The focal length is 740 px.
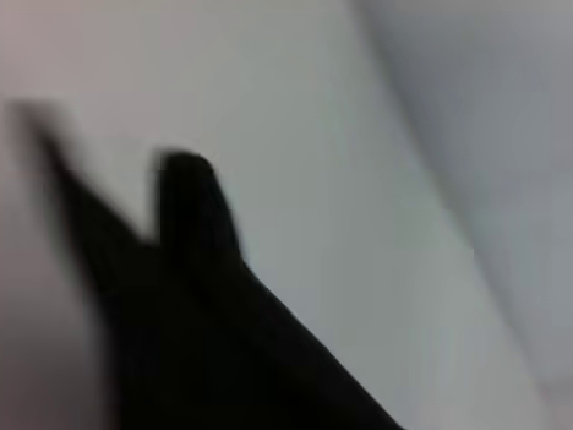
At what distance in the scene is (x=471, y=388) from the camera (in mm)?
749

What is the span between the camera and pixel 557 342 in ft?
3.812

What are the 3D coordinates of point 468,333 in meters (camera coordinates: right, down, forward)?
(0.200, 0.131, 0.816)

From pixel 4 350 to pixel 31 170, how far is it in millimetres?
72

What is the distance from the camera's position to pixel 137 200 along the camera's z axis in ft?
1.091

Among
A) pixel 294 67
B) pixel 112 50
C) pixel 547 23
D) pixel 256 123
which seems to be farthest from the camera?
pixel 547 23

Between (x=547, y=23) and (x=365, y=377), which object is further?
(x=547, y=23)

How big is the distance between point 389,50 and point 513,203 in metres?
0.305

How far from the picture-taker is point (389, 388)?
543 millimetres

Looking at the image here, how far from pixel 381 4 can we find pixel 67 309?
0.776 meters

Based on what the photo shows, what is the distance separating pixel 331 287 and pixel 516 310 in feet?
2.399

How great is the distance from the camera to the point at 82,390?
0.873 ft

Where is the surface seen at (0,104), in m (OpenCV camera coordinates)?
(-0.103, -0.040, 0.277)

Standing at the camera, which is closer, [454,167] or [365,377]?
[365,377]

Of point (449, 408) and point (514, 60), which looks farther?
point (514, 60)

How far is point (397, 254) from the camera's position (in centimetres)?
67.2

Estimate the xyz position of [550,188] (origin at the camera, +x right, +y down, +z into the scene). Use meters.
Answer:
(0.390, -0.040, 1.097)

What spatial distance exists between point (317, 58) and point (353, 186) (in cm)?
12.2

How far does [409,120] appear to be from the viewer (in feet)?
3.015

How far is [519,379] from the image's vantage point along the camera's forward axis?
995 millimetres

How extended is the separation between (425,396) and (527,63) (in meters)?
0.573

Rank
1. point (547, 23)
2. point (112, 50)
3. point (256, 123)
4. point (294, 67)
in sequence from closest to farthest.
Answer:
point (112, 50), point (256, 123), point (294, 67), point (547, 23)

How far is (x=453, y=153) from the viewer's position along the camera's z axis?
1.093 meters
